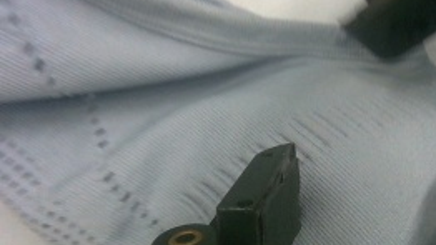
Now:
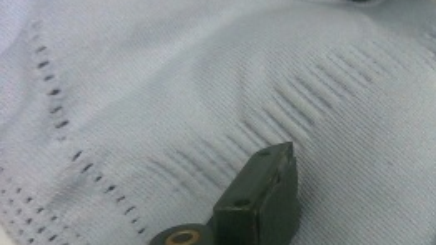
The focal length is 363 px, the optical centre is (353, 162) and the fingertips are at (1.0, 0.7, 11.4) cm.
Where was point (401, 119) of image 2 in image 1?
[407, 149]
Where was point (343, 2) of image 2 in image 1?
[359, 60]
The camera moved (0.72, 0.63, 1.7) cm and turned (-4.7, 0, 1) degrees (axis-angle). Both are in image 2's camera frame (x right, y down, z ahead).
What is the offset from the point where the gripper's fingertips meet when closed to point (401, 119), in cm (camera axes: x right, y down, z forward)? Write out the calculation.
In image 1: (407, 149)
Lens distortion: small
With the camera's turn undone = (407, 149) rotated by (4.7, 0, -1) degrees = (407, 118)
Parallax in x = 407 - 401 = 6 px, too small to triangulate
Estimated depth: about 10.9 cm
Right of the camera = (x - centre x) * depth / focal length = (401 - 353) * 10.9 / 363 = 1.4 cm
Down from the camera = (y - centre y) * depth / focal length = (119 - 162) * 10.9 / 363 = -1.3 cm
Offset = (right, down, depth) - fingertips = (1.4, -1.3, 10.9) - (1.0, 0.7, 11.4) = (0.4, -2.0, -0.5) cm
Between the fingers? no
